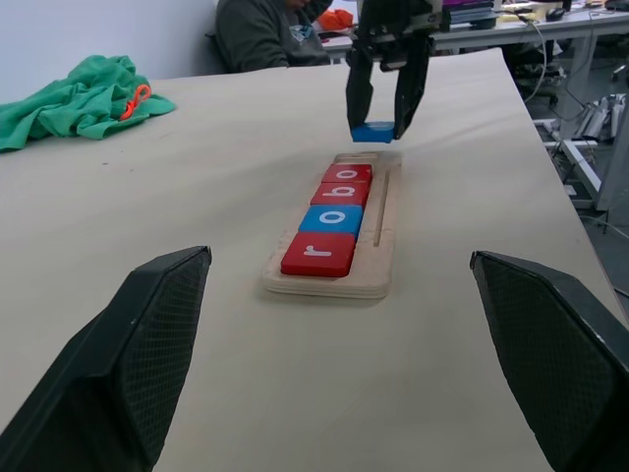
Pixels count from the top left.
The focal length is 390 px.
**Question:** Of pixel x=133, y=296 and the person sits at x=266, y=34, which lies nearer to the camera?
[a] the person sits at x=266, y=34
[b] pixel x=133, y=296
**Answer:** [b]

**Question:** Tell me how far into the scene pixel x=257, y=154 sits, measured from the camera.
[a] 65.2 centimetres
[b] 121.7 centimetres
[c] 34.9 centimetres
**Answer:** [c]

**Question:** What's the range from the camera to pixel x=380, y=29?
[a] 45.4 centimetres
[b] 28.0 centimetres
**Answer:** [b]

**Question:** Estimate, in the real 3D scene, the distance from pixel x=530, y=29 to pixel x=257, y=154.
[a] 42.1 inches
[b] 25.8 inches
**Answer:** [a]

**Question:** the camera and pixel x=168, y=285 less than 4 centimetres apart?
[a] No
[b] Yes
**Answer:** [a]

